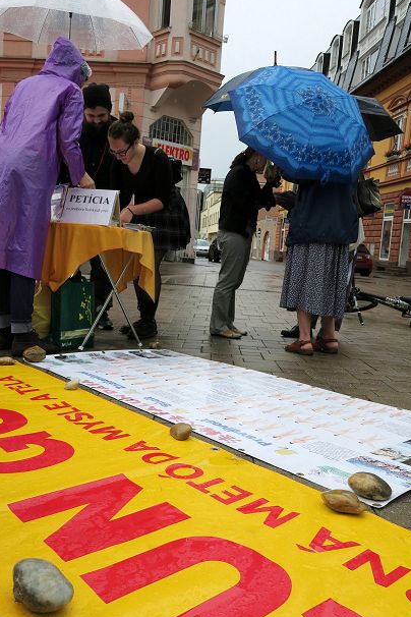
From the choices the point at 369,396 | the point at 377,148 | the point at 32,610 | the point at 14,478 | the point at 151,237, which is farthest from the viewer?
the point at 377,148

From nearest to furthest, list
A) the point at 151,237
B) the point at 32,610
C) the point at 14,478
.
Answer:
the point at 32,610
the point at 14,478
the point at 151,237

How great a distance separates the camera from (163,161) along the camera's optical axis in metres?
4.46

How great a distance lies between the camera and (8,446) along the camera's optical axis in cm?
204

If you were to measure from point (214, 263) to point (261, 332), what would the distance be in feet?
65.1

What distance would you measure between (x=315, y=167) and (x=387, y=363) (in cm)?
171

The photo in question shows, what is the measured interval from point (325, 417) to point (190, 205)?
1707cm

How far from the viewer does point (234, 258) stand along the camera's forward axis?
489 centimetres

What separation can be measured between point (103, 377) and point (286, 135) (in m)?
2.09

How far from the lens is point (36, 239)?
3.43m

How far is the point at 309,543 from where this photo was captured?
1.52 metres

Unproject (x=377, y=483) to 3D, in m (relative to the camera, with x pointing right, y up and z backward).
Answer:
(0.57, -0.58, -1.87)

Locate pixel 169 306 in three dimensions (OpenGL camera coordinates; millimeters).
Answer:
(-480, 21, -7368)

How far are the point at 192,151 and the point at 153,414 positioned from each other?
1741 cm

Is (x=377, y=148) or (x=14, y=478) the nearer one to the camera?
(x=14, y=478)

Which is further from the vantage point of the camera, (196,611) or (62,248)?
(62,248)

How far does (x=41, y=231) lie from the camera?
3.47m

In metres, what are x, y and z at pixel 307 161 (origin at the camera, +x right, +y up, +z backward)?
(0.71, 1.02, -3.88)

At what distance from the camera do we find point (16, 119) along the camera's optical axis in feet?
11.4

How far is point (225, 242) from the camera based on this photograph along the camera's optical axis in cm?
490

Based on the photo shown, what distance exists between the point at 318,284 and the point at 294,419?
1980mm

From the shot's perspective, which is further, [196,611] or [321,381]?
[321,381]

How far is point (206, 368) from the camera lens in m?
3.71
